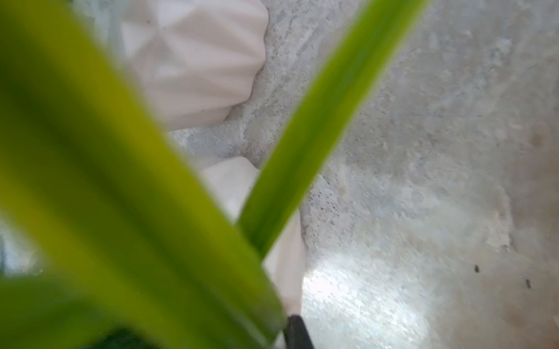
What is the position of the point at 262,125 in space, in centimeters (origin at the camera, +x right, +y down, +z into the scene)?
(-0.8, -2.1, 13.3)

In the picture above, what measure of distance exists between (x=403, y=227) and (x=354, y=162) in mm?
30

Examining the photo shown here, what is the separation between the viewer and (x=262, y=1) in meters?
0.122

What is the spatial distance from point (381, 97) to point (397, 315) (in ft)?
0.266

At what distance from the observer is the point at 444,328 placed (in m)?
0.117

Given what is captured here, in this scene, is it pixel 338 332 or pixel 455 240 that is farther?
pixel 338 332

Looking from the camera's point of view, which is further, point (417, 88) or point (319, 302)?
point (319, 302)

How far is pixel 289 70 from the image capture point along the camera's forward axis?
12.3cm

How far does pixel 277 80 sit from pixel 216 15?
34 millimetres

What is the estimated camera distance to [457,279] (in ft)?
0.369

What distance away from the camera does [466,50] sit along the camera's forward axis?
0.322ft

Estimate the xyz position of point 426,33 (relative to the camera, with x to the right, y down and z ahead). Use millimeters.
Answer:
(51, -46, 102)

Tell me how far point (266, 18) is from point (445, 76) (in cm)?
7.2

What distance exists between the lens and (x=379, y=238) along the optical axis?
0.393 ft

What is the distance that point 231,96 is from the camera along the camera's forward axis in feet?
0.416

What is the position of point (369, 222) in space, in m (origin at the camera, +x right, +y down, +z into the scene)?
(0.036, 0.017, 0.120)

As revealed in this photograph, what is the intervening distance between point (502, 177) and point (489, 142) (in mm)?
12

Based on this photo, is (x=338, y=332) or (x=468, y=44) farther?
(x=338, y=332)

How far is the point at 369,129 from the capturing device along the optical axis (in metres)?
0.114

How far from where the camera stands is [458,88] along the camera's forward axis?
10.1 centimetres

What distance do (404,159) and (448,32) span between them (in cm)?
4.3
